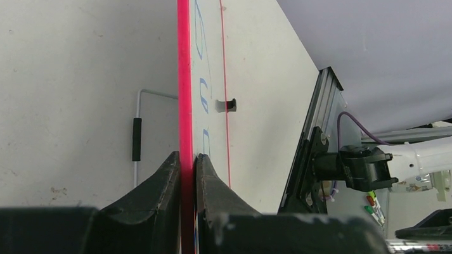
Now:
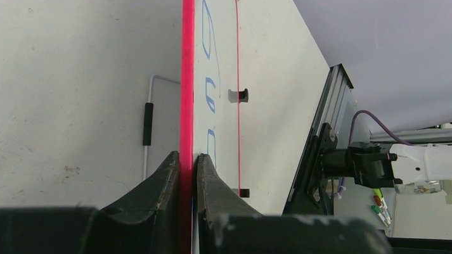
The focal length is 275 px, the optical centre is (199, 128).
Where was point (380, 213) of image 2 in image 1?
[373, 213]
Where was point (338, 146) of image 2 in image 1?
[329, 150]
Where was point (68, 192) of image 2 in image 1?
hidden
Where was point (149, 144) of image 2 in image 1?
[138, 159]
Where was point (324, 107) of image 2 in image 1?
[315, 110]
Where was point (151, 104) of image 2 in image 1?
[140, 119]
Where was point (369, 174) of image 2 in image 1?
[360, 178]
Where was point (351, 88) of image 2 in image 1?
[341, 90]
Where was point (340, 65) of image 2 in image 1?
[329, 68]
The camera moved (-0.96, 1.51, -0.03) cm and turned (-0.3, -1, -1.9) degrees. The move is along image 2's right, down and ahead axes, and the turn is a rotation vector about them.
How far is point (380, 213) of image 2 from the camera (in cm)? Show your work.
Same point in image 1: (373, 213)
Lens distortion: small
Without the rotation = (373, 213) rotated by (0.3, 1, 1.9) degrees = (377, 218)
Parallax in y = 218 - 213 = 5 px, too small to triangulate
Estimated depth ≈ 82.7 cm
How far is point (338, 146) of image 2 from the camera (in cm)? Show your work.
Same point in image 1: (329, 150)
Lens distortion: small
Without the rotation = (329, 150) rotated by (0.3, 1, 1.9) degrees = (334, 153)
Parallax in y = 153 - 146 = 7 px, too small to triangulate
Estimated depth ≈ 70.1 cm
